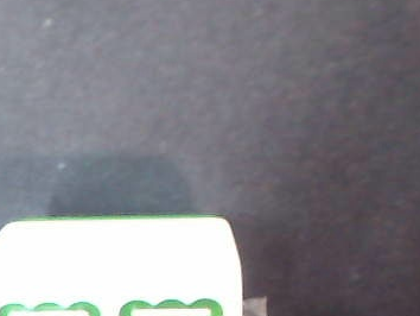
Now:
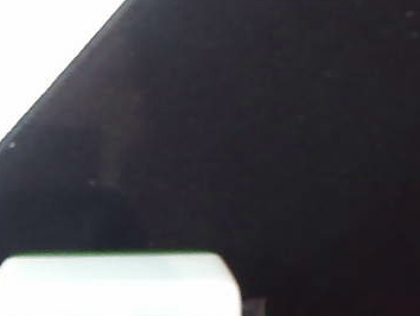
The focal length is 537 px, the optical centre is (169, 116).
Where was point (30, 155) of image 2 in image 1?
out of view
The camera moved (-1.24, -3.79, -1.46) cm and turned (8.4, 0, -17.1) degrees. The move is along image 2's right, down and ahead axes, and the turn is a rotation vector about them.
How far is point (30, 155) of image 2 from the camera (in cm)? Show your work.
Match in image 1: out of view, so can't triangulate
Estimated depth ~ 12.3 cm
